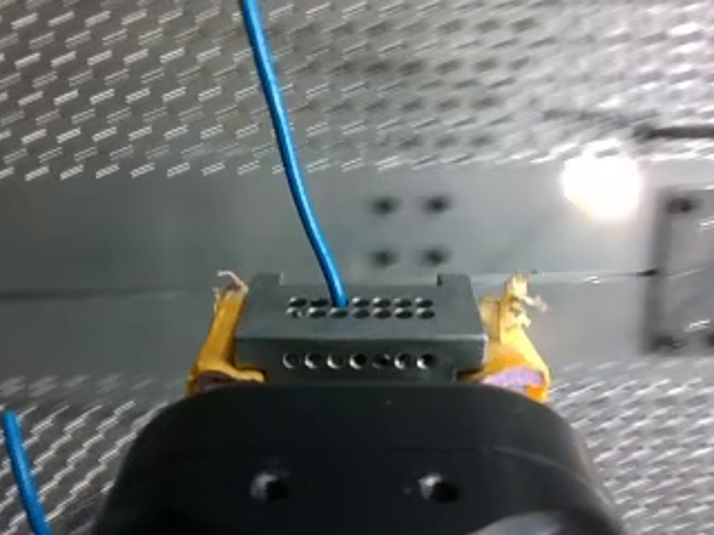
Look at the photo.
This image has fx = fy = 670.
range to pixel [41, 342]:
400 millimeters
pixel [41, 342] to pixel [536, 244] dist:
299 millimeters
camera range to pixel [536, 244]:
391 millimeters
